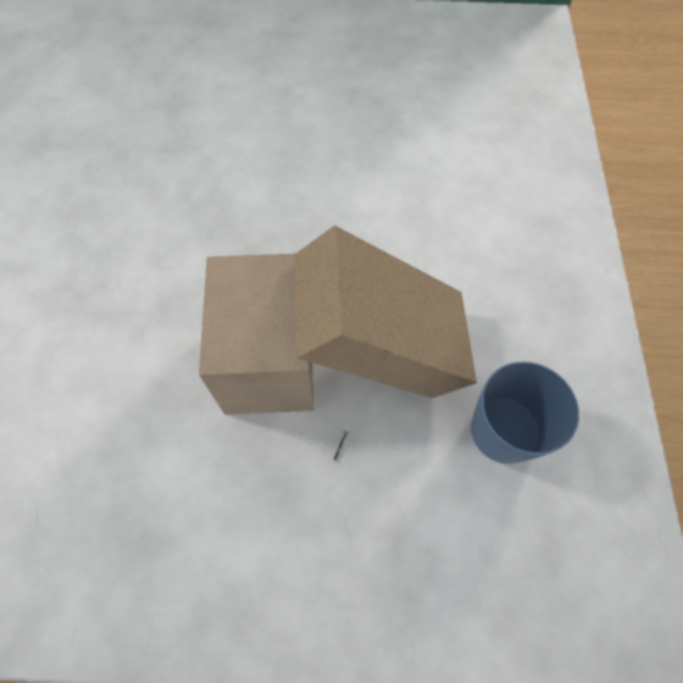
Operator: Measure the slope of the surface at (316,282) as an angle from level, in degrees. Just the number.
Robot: 48
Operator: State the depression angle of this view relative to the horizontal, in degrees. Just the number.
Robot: 65
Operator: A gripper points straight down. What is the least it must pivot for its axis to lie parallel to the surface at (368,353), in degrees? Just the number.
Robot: 0
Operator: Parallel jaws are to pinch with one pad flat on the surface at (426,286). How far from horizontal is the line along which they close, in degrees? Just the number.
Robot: 48
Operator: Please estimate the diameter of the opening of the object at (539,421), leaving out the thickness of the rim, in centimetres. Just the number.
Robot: 6.6
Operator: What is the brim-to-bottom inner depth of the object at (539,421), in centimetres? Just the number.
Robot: 5.9
